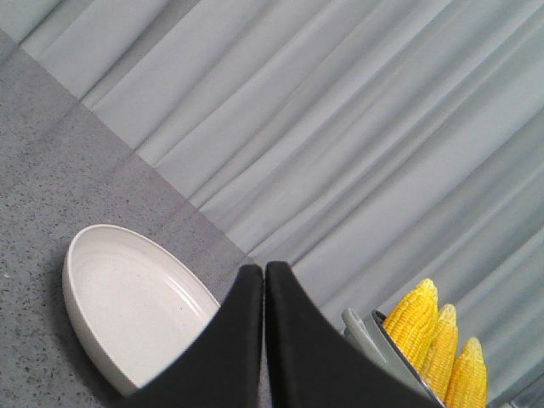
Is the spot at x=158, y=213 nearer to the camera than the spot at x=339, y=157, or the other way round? The spot at x=158, y=213.
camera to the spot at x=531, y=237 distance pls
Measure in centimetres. 86.8 centimeters.
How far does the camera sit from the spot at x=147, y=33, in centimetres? 71.6 centimeters.
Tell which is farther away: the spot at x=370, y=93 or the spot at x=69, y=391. The spot at x=370, y=93.
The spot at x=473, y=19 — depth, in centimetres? 74.2 centimeters.
